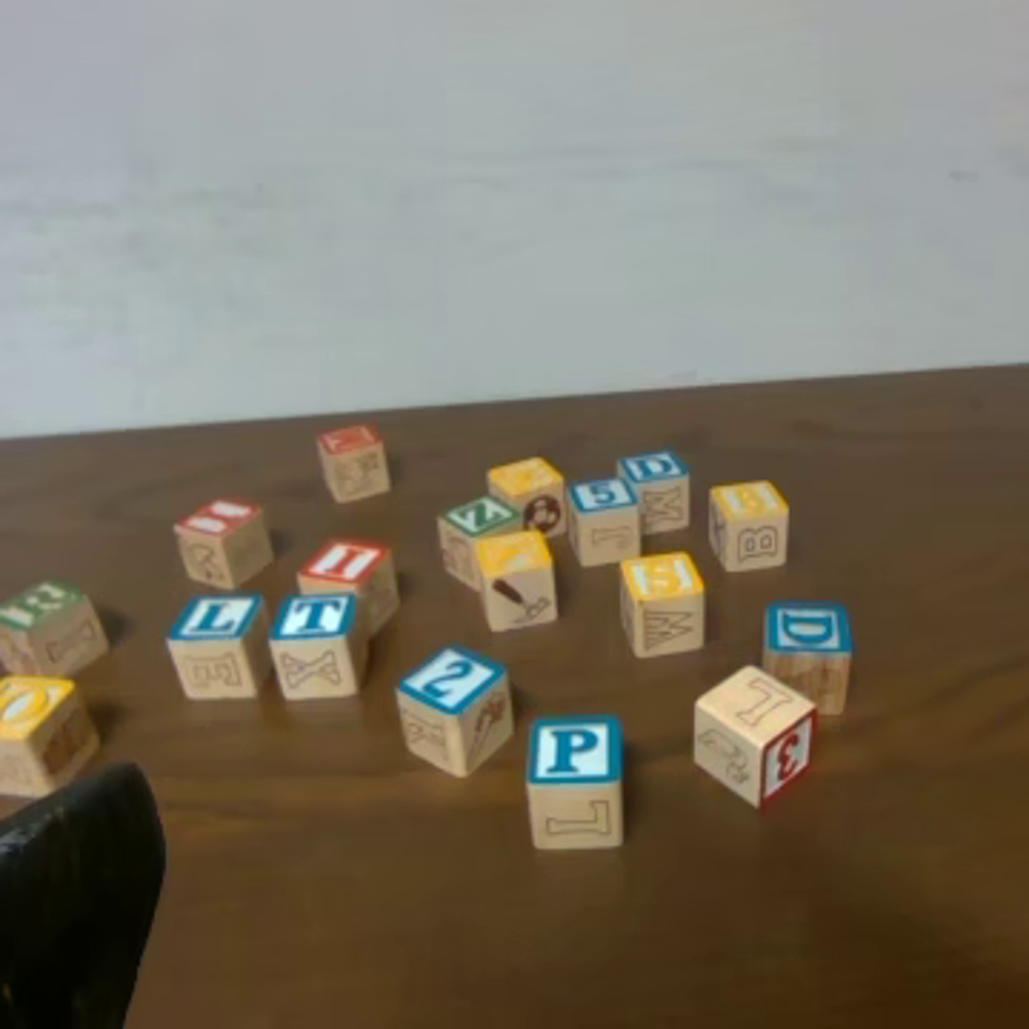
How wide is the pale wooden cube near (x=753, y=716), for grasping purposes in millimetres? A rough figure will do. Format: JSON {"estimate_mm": 42}
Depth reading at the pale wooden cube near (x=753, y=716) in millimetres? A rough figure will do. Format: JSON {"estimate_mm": 310}
